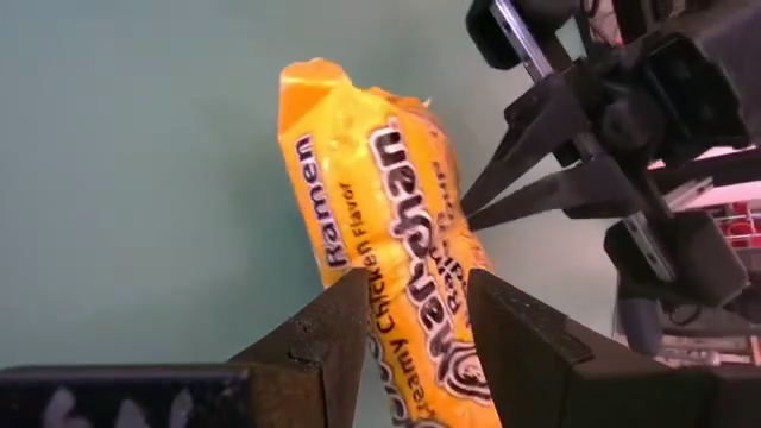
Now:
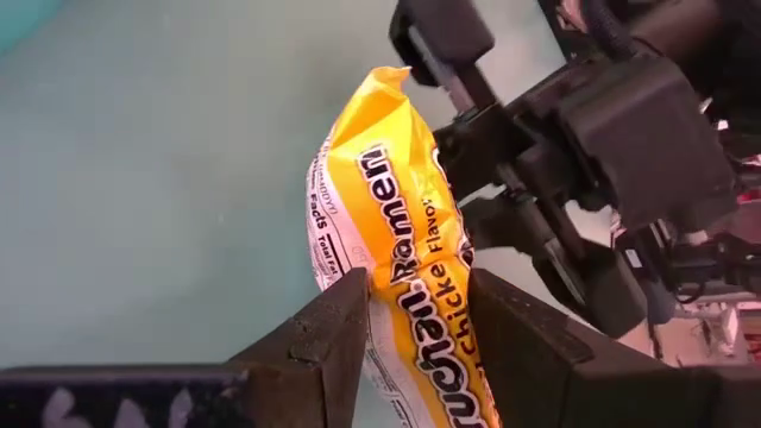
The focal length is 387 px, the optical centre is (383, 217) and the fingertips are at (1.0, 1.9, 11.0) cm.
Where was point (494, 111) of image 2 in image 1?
[579, 66]
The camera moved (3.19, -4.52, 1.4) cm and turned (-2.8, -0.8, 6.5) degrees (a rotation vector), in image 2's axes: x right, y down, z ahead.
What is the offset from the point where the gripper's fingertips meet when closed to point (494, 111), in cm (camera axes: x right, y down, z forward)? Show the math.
Same point in image 1: (579, 66)
Lens distortion: small
With the camera's turn undone = (579, 66) rotated by (2.8, 0.8, -6.5) degrees = (570, 20)
Parallax in y = 20 − 111 = -91 px
Pixels from centre = 20 − 217 = -197 px
Depth = (focal length × move down − pixels from centre × move ahead) ÷ parallax = (387 × (-4.52) − (-197) × 1.4) ÷ (-91) = (-1749.24 − (-275.8)) ÷ (-91) = -1473.44 ÷ (-91) = 16.2 cm
Right of the camera = (x − centre x) × depth ÷ focal length = (494 − 383) × 16.2 ÷ 387 = 4.6 cm
Down from the camera = (y − centre y) × depth ÷ focal length = (111 − 217) × 16.2 ÷ 387 = -4.4 cm
Offset = (right, down, depth) − fingertips = (4.6, -4.4, 16.2) − (1.0, 1.9, 11.0) = (3.6, -6.3, 5.2) cm
Is that point where the fingertips would close? no
